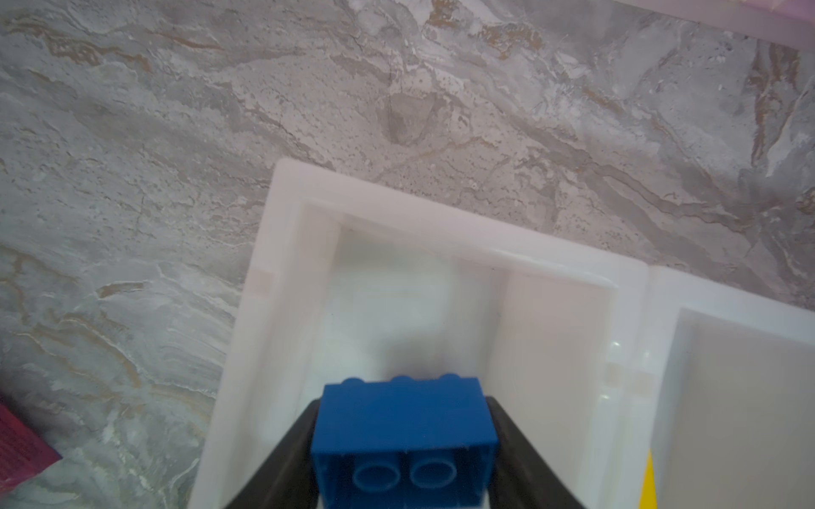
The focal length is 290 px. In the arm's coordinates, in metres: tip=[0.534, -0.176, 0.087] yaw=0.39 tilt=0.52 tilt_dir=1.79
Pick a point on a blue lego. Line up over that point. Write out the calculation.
Blue lego: pixel (406, 439)
Where the gripper would land: (404, 411)
Offset right in the picture ≈ -0.003 m
Offset up in the picture ≈ 0.007 m (as if seen from straight overhead; perspective puts the point's pixel below the landing spot)
Picture right, in the arm's axes = (cos(yaw), sin(yaw)) = (cos(0.39), sin(0.39)) = (0.925, 0.380)
Picture up, in the arm's axes = (-sin(yaw), cos(yaw)) = (-0.380, 0.925)
Move = offset right * picture right + offset up * picture up = -0.003 * (0.925, 0.380) + 0.007 * (-0.380, 0.925) = (-0.005, 0.005) m
New position = tip + move = (0.534, -0.176) + (-0.005, 0.005) = (0.529, -0.171) m
Distance to move = sqrt((-0.005)^2 + 0.005^2) = 0.007 m
Lined up before moving (within 0.02 m)? 0.007 < 0.02, so yes
